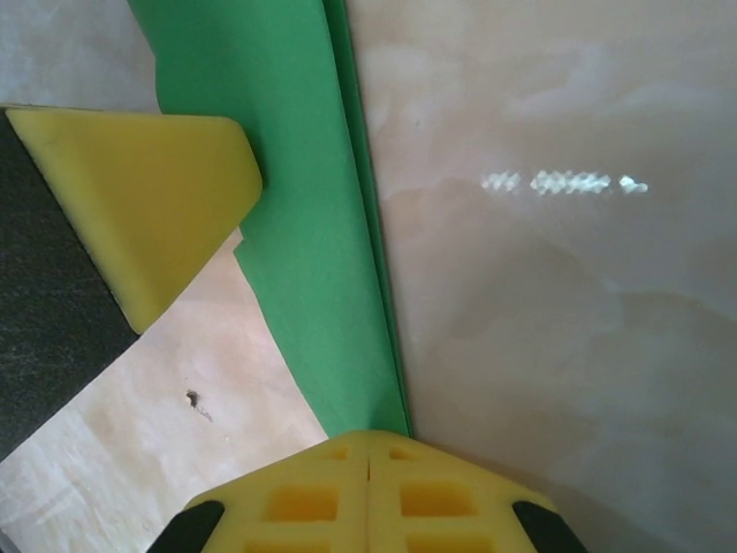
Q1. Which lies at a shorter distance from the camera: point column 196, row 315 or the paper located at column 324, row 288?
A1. the paper located at column 324, row 288

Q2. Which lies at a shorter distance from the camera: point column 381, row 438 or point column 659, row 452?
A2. point column 659, row 452

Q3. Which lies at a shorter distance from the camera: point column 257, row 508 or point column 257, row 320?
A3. point column 257, row 508

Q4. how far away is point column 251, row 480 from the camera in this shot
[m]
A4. roughly 0.070 m

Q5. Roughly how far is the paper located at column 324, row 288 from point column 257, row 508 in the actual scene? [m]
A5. roughly 0.041 m

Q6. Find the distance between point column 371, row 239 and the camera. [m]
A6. roughly 0.082 m

